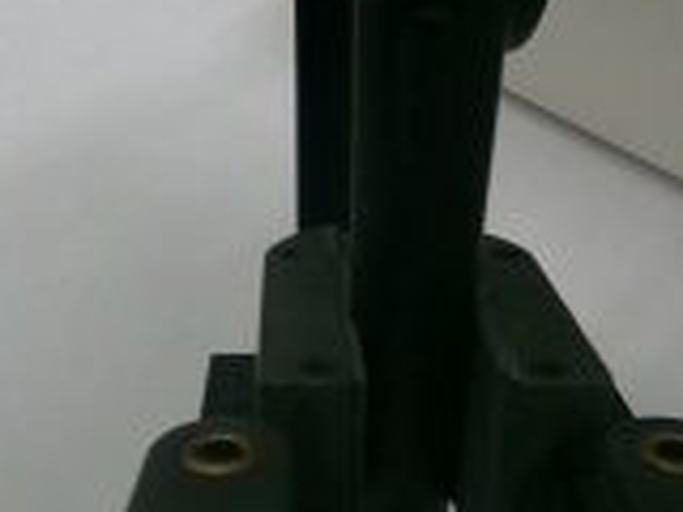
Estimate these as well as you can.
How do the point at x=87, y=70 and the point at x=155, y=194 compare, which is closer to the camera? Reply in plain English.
From the camera's viewpoint, the closer of the point at x=87, y=70 and the point at x=155, y=194 is the point at x=155, y=194.

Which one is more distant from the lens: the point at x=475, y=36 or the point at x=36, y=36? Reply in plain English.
Of the point at x=475, y=36 and the point at x=36, y=36, the one farther from the camera is the point at x=36, y=36.

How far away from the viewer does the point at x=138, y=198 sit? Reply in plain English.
The point at x=138, y=198 has a depth from the camera of 28.2 cm.

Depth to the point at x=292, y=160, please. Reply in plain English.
The depth at the point at x=292, y=160 is 30.2 cm.

